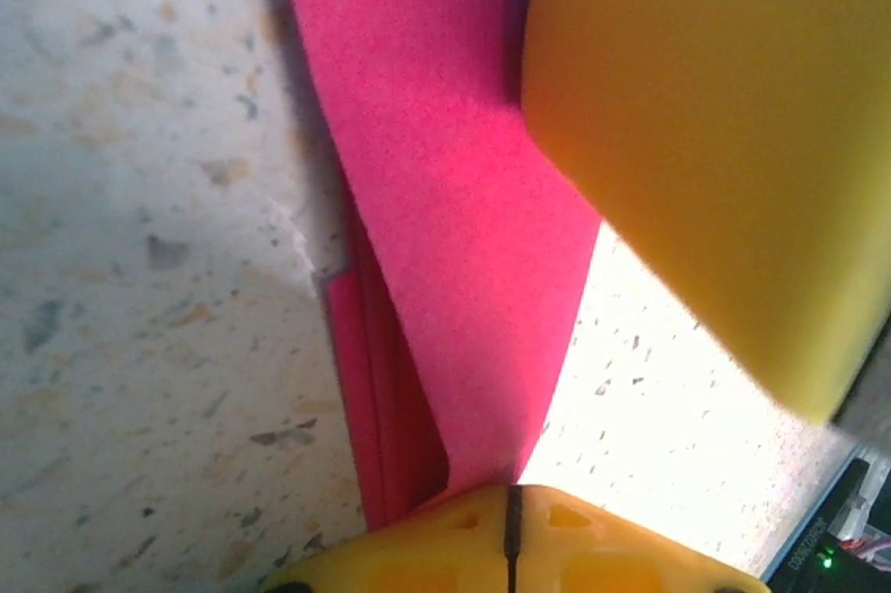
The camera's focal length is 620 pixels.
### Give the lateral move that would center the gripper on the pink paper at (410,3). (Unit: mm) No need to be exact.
Best guess: 9 mm left.

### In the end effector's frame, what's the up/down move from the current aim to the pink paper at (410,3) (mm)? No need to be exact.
Just 71 mm up.

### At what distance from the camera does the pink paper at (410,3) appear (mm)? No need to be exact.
Depth: 50 mm.

